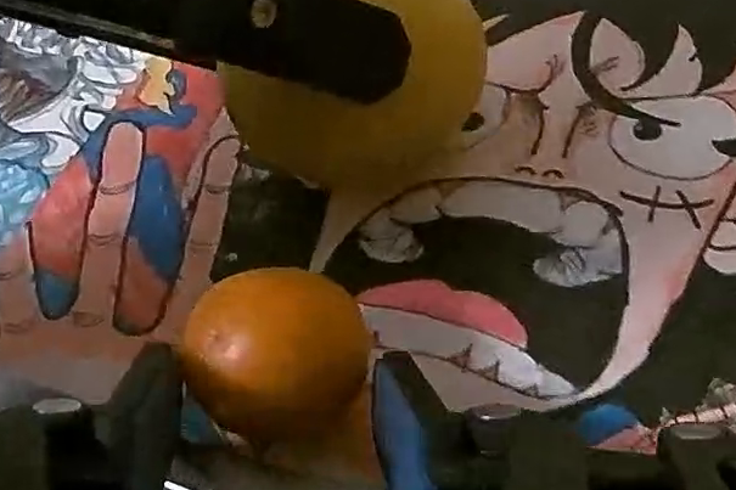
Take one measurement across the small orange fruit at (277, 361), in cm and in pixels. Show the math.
True size ≈ 2.6 cm
Edge pixels: (263, 269), (290, 438)
Size in the image = √((290 − 263)² + (438 − 269)²) = 171 px
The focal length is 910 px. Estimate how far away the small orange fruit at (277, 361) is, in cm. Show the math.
Depth = focal length × true size / size in the image = 910 × 2.6 / 171 = 13.8 cm
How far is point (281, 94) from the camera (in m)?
0.18
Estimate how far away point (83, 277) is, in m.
0.22
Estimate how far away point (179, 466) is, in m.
0.16
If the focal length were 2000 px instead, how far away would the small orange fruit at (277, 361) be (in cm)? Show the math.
Depth = focal length × true size / size in the image = 2000 × 2.6 / 171 = 30.4 cm
